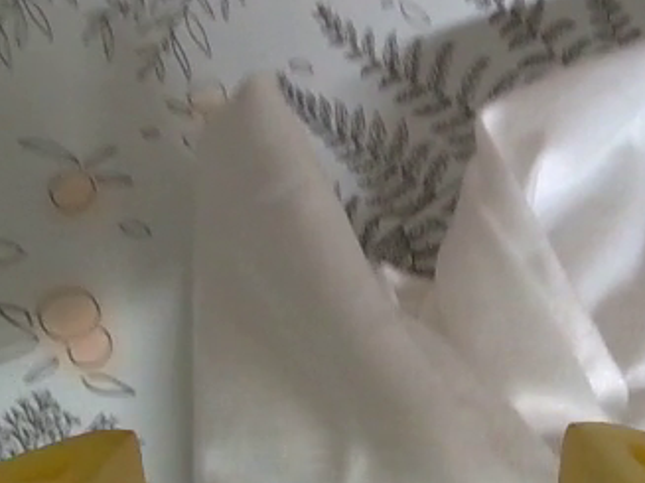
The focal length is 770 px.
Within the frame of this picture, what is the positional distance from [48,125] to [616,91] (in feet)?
0.41

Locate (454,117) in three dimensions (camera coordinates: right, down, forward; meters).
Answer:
(0.031, -0.029, 0.178)

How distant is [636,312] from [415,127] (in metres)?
0.06

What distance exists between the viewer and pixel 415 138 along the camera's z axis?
175 mm

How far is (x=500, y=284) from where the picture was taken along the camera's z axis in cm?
14.7

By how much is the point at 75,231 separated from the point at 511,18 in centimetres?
11.5

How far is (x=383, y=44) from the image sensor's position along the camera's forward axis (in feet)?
0.58

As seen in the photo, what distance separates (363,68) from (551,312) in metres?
0.07

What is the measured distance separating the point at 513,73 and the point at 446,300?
6.5cm

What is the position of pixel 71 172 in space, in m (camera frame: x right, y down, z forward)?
(-0.050, -0.014, 0.154)

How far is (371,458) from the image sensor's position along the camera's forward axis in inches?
5.21

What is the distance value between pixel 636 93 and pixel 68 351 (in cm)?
13.6

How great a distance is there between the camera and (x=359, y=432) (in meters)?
0.13

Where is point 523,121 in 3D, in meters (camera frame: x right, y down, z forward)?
(0.043, -0.026, 0.162)

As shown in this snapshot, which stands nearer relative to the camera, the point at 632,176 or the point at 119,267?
the point at 119,267

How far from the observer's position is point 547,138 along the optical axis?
0.533 feet

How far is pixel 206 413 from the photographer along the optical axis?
0.14 meters

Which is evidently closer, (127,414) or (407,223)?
(127,414)

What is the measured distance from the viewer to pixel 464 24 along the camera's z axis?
0.18 metres

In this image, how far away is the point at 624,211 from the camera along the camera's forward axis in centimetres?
18.3
